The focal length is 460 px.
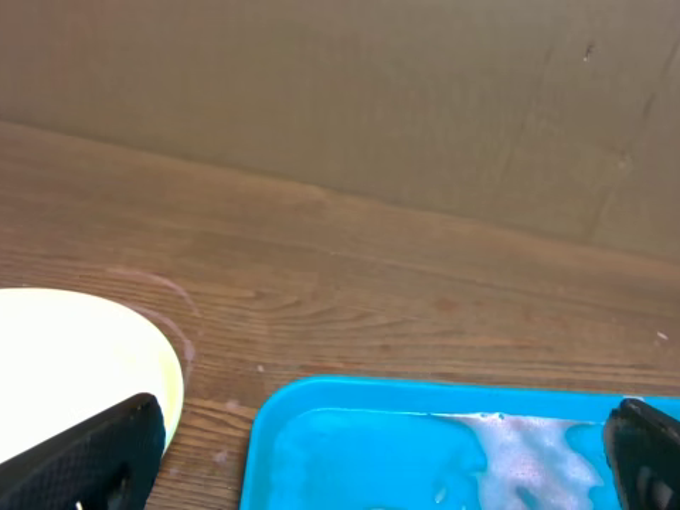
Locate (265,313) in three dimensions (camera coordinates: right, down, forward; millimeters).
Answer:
(-59, 48, 381)

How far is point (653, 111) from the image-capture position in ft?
1.75

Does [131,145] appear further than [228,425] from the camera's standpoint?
Yes

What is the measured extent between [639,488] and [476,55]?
541 millimetres

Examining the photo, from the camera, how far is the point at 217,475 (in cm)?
25.7

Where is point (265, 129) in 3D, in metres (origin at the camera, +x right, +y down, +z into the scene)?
(-0.094, -0.161, 0.604)

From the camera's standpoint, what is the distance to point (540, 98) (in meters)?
0.54

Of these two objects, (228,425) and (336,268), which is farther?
(336,268)

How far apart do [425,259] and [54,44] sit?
0.51m

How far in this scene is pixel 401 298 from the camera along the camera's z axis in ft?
1.41

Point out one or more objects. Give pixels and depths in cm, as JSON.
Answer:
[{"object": "plain tan board", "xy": [427, 98], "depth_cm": 56.0}]

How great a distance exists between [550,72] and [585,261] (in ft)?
0.79

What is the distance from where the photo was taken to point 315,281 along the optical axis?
432 mm

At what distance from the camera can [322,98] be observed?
1.891 ft

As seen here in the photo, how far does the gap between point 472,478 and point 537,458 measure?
0.05m

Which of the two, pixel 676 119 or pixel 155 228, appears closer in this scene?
pixel 155 228

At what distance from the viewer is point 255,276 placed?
0.42 m

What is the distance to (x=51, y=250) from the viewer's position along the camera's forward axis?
408 millimetres
